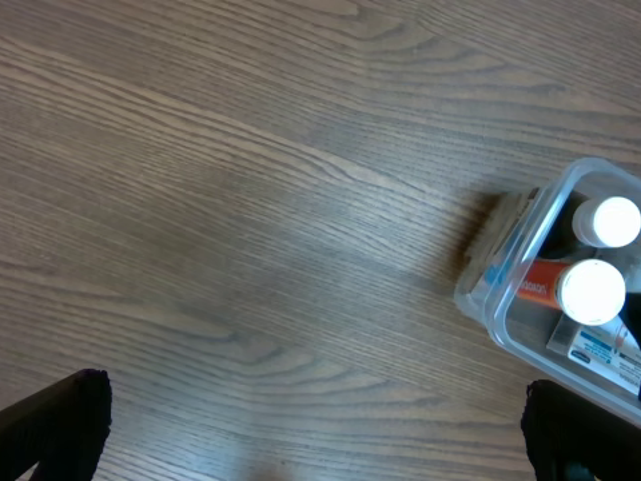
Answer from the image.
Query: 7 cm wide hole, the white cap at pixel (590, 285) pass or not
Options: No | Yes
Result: Yes
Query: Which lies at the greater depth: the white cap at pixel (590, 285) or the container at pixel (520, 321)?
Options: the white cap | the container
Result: the container
